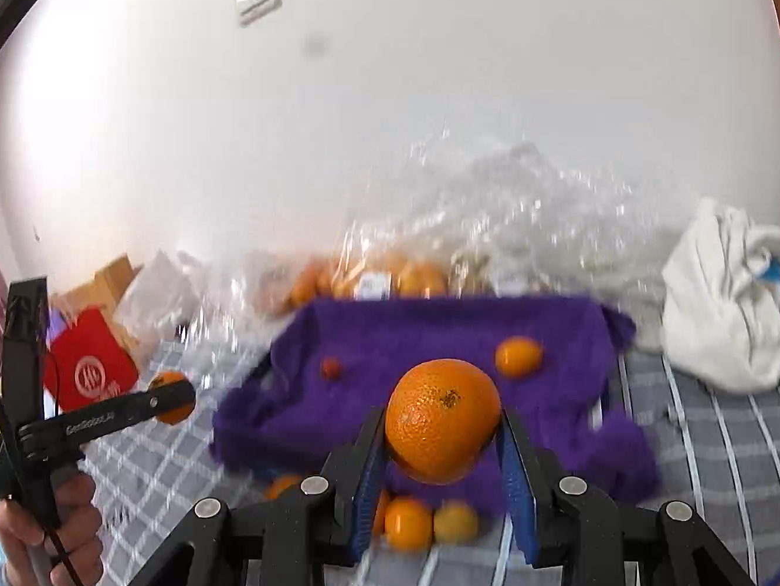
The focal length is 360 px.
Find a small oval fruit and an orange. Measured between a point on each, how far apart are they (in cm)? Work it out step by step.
Small oval fruit: pixel (519, 356), depth ≈ 29.7 cm
Orange: pixel (444, 408), depth ≈ 10.3 cm
Offset across the image ≈ 6.3 cm
Depth offset = 29.7 - 10.3 = 19.4 cm
Total distance = sqrt(offset across the image^2 + depth offset^2) = sqrt(6.3^2 + 19.4^2) = 20.4 cm
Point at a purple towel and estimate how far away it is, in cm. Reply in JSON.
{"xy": [284, 419], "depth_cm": 30.9}
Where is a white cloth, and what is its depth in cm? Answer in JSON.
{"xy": [724, 334], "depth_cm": 22.0}
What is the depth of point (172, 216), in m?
0.613
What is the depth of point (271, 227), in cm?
57.6
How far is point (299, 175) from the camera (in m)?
0.511
